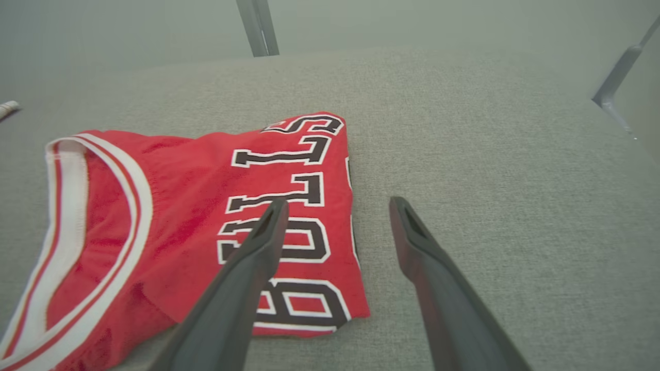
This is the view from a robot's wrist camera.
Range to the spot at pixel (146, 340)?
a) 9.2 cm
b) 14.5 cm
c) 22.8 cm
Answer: b) 14.5 cm
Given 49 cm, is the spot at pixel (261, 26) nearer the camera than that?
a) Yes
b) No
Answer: b) No
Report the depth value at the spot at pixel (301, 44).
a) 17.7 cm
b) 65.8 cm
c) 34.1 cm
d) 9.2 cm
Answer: b) 65.8 cm
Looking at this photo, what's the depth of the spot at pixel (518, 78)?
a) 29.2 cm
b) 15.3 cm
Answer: a) 29.2 cm
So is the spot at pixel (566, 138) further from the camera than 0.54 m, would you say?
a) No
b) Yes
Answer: a) No
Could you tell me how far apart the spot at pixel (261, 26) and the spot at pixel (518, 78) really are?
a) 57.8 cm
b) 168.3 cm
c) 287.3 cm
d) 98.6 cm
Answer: a) 57.8 cm
